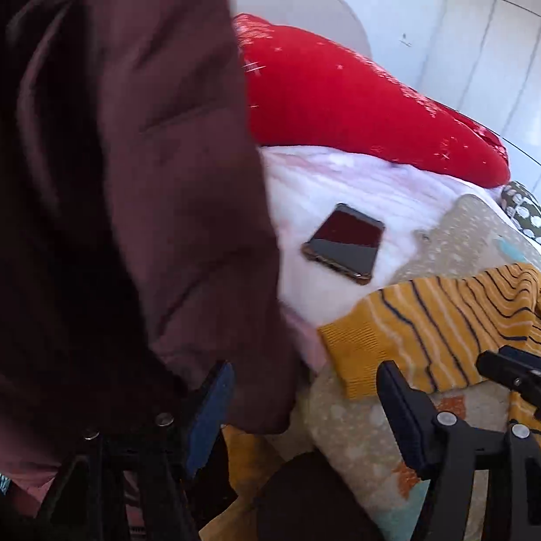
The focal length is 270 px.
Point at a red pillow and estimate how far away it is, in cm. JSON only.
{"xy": [313, 92], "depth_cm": 39.9}
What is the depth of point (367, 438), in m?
0.185
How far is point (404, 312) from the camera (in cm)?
23.2
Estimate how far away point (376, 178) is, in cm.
50.6
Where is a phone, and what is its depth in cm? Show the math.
Pixel: (347, 240)
Edge pixels: (319, 227), (376, 255)
Apparent size = √((376 - 319)² + (255 - 227)²) = 64 px
Real size ≈ 7.5 cm
Distance from the camera = focal length · real size / apparent size = 270 · 7.5 / 64 = 31.6 cm
